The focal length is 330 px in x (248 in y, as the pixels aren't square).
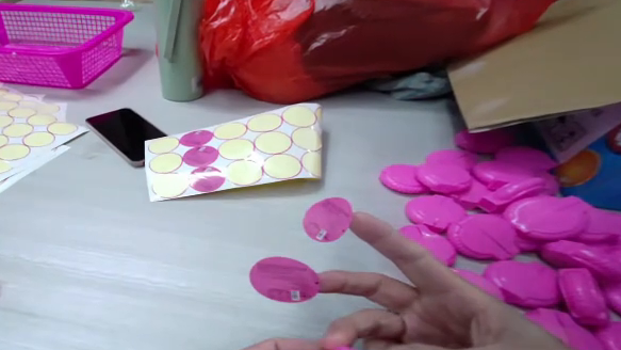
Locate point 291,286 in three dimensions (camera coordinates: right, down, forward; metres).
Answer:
(-0.009, 0.086, 0.196)

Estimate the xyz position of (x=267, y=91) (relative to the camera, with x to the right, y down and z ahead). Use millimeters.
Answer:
(-65, -163, 533)

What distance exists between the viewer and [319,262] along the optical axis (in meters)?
0.33

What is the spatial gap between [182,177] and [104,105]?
0.855 ft

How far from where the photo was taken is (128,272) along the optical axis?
0.26 metres

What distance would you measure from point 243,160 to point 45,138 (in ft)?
0.91

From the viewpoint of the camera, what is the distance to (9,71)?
46.4cm

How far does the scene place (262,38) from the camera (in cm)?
48.1

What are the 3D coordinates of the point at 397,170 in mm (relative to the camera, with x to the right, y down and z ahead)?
(91, -4, 447)

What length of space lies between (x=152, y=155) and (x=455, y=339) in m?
0.35

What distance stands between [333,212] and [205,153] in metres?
0.22

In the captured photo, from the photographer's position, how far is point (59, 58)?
45.1cm

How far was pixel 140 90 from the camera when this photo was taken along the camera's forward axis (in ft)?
1.80

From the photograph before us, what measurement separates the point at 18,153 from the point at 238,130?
11.30 inches

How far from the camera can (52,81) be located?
0.48 metres

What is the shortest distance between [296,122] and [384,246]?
26.8cm

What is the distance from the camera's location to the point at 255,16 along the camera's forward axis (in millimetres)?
479

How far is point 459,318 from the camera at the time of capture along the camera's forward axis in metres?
0.20
